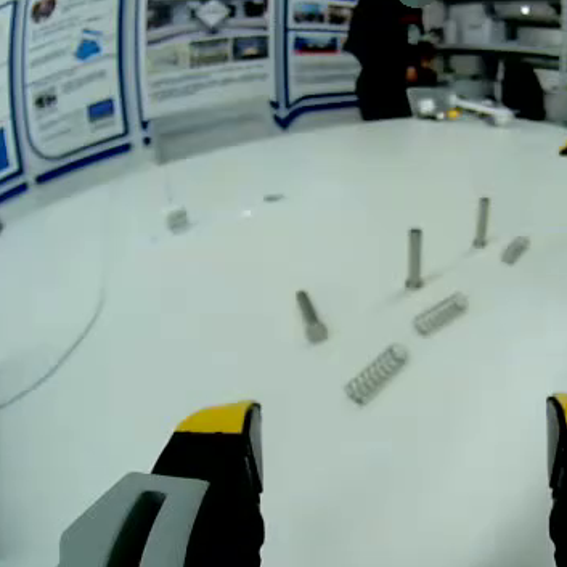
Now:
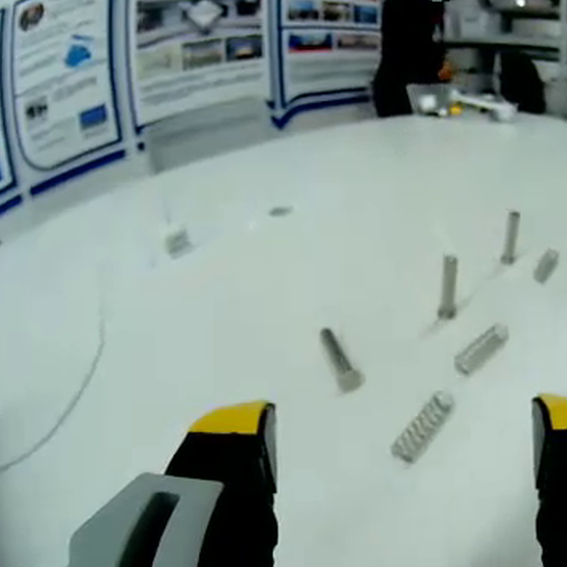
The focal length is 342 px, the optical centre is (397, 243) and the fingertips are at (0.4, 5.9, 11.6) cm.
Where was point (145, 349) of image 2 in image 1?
[140, 309]
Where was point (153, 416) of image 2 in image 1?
[144, 370]
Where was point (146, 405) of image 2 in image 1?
[138, 359]
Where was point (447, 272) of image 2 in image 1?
[412, 244]
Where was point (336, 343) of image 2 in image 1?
[309, 303]
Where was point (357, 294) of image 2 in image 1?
[334, 266]
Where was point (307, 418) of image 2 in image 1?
[279, 370]
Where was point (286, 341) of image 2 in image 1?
[266, 302]
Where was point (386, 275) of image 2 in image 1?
[362, 251]
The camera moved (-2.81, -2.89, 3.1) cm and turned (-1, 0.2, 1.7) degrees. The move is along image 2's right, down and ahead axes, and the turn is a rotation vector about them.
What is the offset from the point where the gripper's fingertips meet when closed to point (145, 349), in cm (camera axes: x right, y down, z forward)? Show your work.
In image 1: (140, 309)
Lens distortion: too large to triangulate
Depth ≈ 24.0 cm
Right of the camera ≈ -23.2 cm
Down from the camera ≈ 9.7 cm
Offset = (right, down, depth) − fingertips = (-23.2, 9.7, 24.0) − (0.4, 5.9, 11.6) = (-23.6, 3.8, 12.4) cm
Between the fingers? no
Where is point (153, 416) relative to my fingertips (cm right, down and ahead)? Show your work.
In image 1: (144, 370)
Lens distortion: too large to triangulate
Depth ≈ 18.2 cm
Right of the camera ≈ -18.2 cm
Down from the camera ≈ 12.9 cm
Offset = (right, down, depth) − fingertips = (-18.2, 12.9, 18.2) − (0.4, 5.9, 11.6) = (-18.6, 7.0, 6.6) cm
Between the fingers? no
